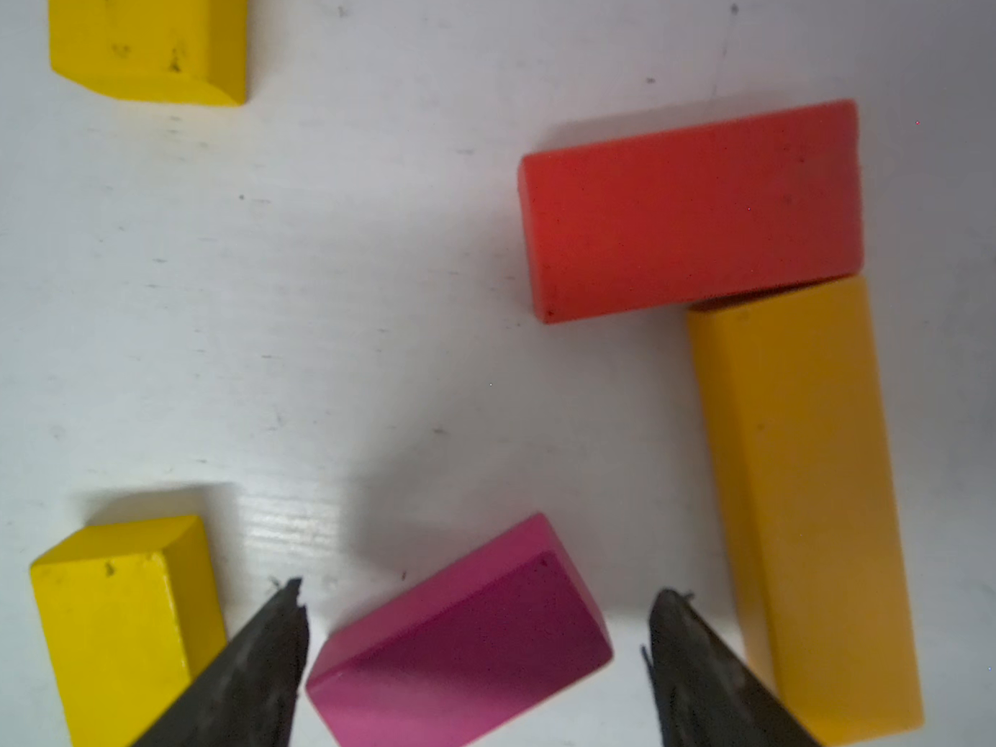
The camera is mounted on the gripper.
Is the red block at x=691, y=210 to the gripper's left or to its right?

right

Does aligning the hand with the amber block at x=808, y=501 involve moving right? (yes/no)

yes

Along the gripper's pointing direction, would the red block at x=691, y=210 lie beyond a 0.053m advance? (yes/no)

no

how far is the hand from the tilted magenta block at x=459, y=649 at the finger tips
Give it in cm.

0.8cm

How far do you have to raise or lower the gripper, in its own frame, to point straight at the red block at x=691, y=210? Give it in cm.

6.8cm up

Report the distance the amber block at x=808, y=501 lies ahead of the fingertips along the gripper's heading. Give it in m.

0.011m

